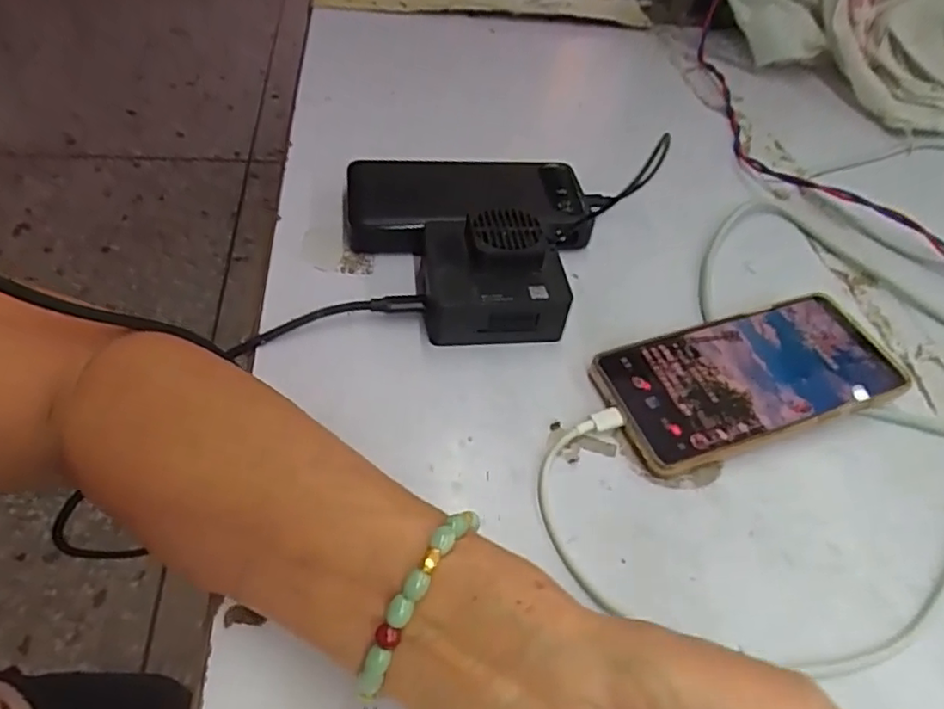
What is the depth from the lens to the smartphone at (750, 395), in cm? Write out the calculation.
Edges: (624, 432), (874, 343)
Physical size parallel to the image plane: about 14.2 cm
Apparent size = sqrt((874 - 624)^2 + (432 - 343)^2) = 265 px
Focal length: about 610 px
Depth = focal length * physical size / apparent size = 610 * 14.2 / 265 = 32.7 cm
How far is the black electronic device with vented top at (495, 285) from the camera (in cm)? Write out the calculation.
Edges: (417, 290), (571, 290)
Physical size parallel to the image plane: about 8.7 cm
Apparent size = 571 - 417 = 154 px
Depth = focal length * physical size / apparent size = 610 * 8.7 / 154 = 34.5 cm
